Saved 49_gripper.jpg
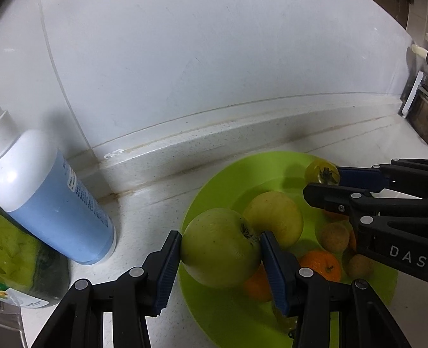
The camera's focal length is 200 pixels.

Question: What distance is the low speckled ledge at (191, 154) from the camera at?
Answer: 21.5 cm.

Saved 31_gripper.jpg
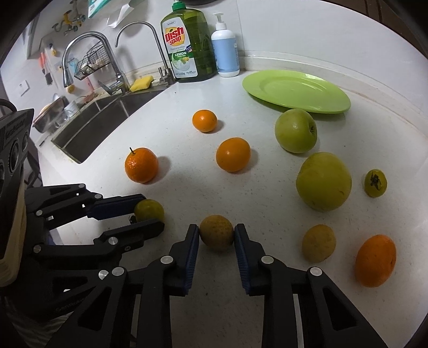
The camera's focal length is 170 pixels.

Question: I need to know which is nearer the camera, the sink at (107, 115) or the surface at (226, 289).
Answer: The surface at (226, 289) sits closer.

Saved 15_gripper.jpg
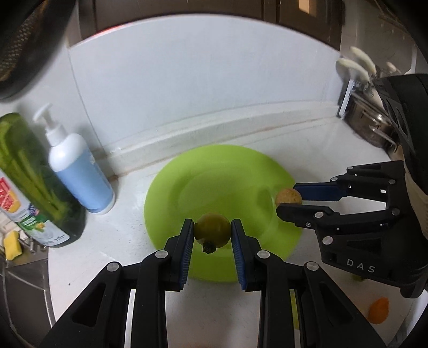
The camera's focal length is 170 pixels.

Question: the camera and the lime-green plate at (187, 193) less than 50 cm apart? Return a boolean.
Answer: True

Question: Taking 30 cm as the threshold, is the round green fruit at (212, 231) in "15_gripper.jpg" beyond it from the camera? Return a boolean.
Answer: False

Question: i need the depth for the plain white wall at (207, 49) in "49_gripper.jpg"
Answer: 15.0 cm or so.

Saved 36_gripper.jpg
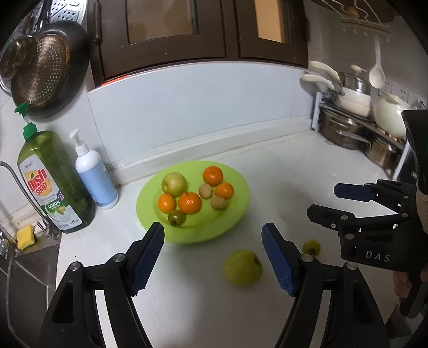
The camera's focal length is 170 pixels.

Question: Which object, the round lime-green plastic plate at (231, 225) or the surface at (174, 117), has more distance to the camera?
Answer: The surface at (174, 117) is deeper.

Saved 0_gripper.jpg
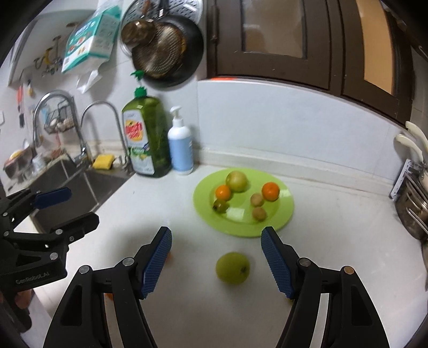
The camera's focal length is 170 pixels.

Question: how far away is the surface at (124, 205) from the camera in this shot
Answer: That's 35.7 cm.

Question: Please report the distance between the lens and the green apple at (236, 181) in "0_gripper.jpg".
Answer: About 36.2 cm from the camera.

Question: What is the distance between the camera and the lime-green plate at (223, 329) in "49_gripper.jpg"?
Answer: About 10.6 cm.

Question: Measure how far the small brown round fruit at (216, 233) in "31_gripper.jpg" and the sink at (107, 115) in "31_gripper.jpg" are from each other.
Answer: The distance is about 57.2 cm.

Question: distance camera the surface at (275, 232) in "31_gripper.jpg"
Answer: Somewhere near 12.8 cm.

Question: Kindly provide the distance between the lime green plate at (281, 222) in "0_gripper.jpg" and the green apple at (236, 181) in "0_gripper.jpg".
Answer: ~13.2 cm

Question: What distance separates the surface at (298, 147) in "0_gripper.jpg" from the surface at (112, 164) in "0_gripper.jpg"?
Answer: roughly 64.8 cm

